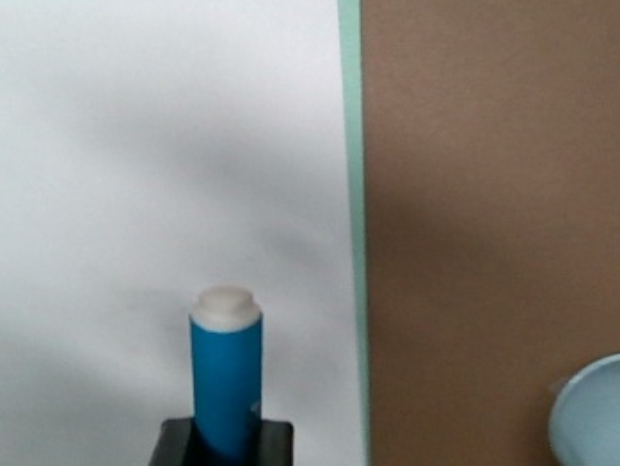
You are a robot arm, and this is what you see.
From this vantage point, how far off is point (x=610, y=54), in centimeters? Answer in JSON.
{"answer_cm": 33.6}
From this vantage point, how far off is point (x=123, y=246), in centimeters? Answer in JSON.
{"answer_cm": 35.3}
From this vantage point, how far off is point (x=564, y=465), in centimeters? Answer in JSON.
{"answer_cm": 36.2}
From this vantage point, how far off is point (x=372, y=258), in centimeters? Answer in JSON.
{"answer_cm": 35.6}
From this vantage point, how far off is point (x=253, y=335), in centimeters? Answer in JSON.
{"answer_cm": 15.2}
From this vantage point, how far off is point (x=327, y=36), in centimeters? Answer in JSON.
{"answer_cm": 33.2}
